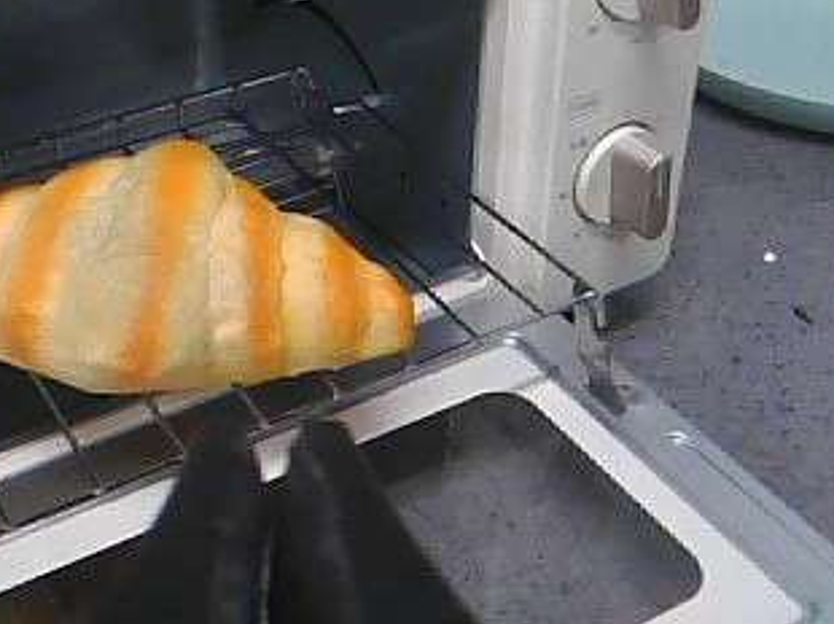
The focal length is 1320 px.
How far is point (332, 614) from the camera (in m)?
0.081
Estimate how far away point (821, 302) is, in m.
0.496
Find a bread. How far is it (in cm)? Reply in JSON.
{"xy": [146, 273], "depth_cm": 32.2}
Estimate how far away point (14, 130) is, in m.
0.510
